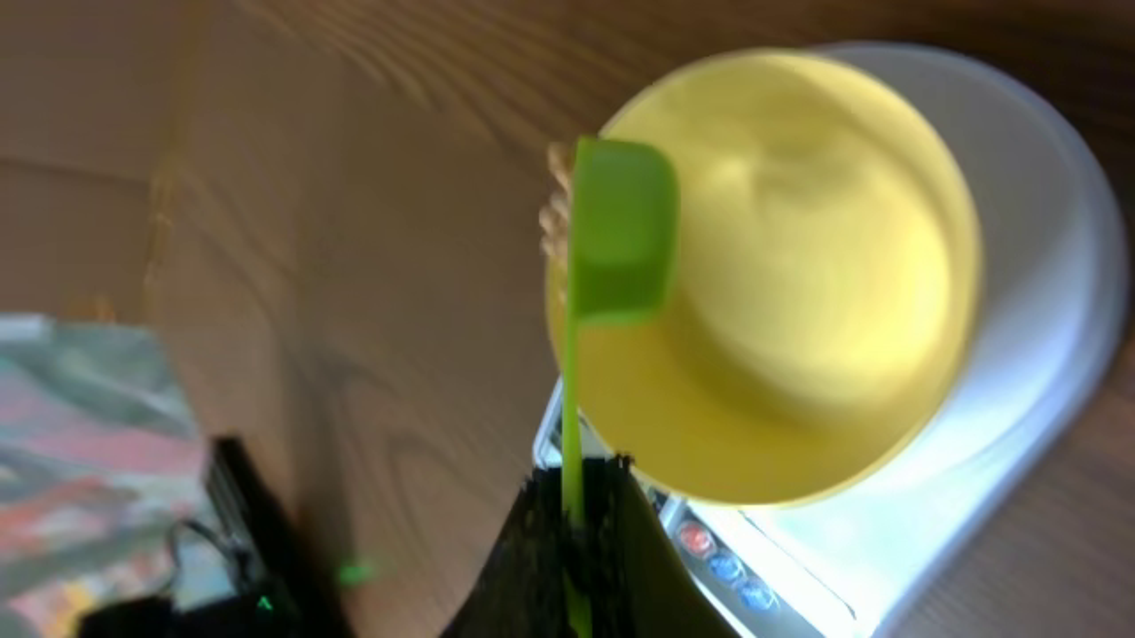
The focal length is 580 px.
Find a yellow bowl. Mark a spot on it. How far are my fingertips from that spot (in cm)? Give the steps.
Where the fingertips would meet: pixel (560, 527), depth ≈ 9.5 cm
Yellow bowl: pixel (763, 392), depth ≈ 18.4 cm
Ahead = object depth - fingertip depth = 18.4 - 9.5 = 8.9 cm
Right of the fingertips ≈ 6.5 cm
Down from the fingertips ≈ -1.0 cm
Distance = √(ahead² + right² + down²) = √(8.9² + 6.5² + (-1.0)²) = 11.1 cm
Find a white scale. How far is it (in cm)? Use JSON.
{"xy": [834, 560], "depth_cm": 18.8}
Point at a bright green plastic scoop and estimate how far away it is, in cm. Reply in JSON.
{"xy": [625, 183], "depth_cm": 12.4}
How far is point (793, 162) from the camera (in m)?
0.17
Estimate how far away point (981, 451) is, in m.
0.15
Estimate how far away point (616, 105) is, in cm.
27.7
